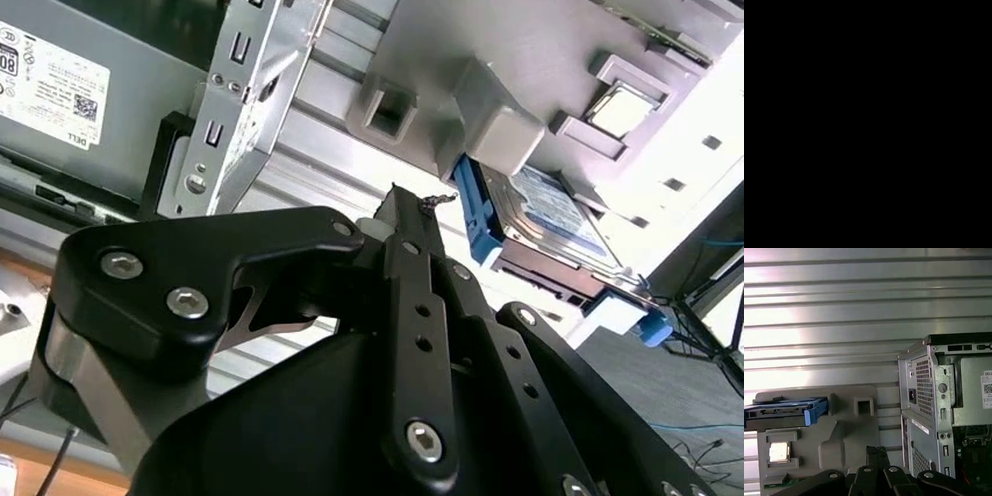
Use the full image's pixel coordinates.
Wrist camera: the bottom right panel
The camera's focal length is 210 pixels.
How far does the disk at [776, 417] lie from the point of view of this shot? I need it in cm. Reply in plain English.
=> Close to 21.8 cm.
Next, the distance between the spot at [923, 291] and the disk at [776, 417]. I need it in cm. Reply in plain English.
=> About 33.7 cm.
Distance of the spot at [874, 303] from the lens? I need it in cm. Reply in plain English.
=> Looks like 38.6 cm.
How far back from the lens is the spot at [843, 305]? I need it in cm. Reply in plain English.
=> It's about 38.2 cm away.
